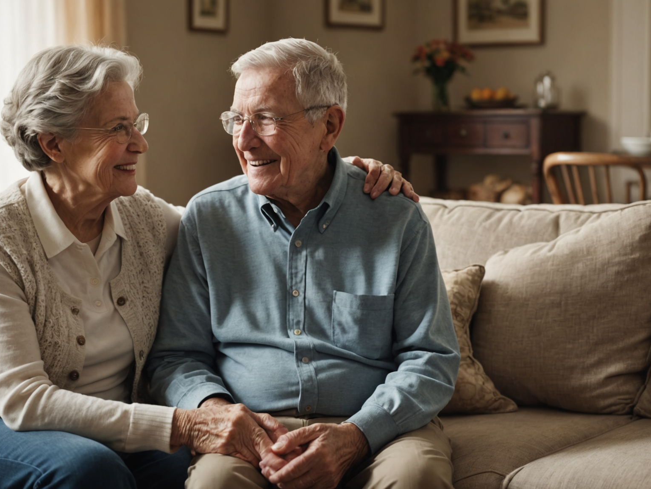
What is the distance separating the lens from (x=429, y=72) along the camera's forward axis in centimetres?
515

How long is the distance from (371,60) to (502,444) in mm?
4031

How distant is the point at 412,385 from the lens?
5.23 feet

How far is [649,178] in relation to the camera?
5.07 meters

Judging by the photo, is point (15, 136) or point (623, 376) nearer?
point (15, 136)

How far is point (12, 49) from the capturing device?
136 inches

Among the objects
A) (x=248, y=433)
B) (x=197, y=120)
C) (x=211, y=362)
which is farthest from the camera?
(x=197, y=120)

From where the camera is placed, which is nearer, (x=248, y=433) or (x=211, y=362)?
(x=248, y=433)

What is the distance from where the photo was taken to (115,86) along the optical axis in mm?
1636

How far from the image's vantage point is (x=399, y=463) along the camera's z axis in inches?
57.3

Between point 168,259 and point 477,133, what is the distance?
352 cm

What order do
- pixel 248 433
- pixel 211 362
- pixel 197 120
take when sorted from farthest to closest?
pixel 197 120
pixel 211 362
pixel 248 433

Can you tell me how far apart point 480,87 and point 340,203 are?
4.02m

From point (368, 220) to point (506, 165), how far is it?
3981 mm

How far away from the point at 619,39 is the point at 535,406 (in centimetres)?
375

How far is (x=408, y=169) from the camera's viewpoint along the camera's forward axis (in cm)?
530

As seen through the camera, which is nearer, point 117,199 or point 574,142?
point 117,199

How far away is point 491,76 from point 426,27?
0.58 meters

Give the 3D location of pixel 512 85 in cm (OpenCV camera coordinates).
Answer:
(124, -106, 541)

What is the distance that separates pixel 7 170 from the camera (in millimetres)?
3487

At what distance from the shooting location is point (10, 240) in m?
1.53

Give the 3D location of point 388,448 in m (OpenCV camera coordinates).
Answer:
(0.12, 0.38, 1.52)

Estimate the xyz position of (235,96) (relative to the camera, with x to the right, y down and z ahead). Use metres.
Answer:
(-0.19, -0.32, 1.72)
